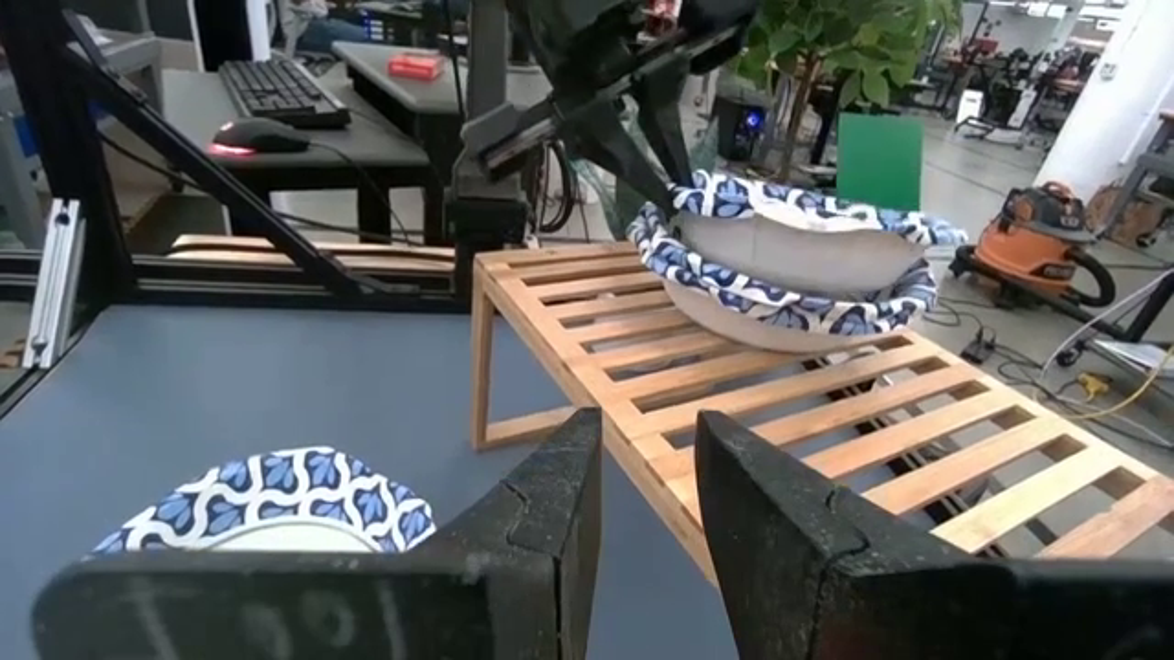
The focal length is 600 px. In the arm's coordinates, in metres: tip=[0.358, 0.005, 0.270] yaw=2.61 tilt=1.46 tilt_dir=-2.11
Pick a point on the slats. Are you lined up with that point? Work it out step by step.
Slats: at (793, 371)
Spot straight below the gripper: below the picture
Offset right in the picture ≈ 0.121 m
Offset up in the picture ≈ 0.218 m
Picture right, in the arm's axes = (cos(yaw), sin(yaw)) = (cos(2.61), sin(2.61)) = (-0.862, 0.507)
Picture up, in the arm's axes = (-sin(yaw), cos(yaw)) = (-0.507, -0.862)
Move = offset right * picture right + offset up * picture up = 0.121 * (-0.862, 0.507) + 0.218 * (-0.507, -0.862) = (-0.215, -0.127) m
New position = tip + move = (0.358, 0.005) + (-0.215, -0.127) = (0.143, -0.122) m
Distance to move = sqrt((-0.215)^2 + (-0.127)^2) = 0.250 m
Lined up (within 0.02 m)? 0.250 >= 0.02, so no
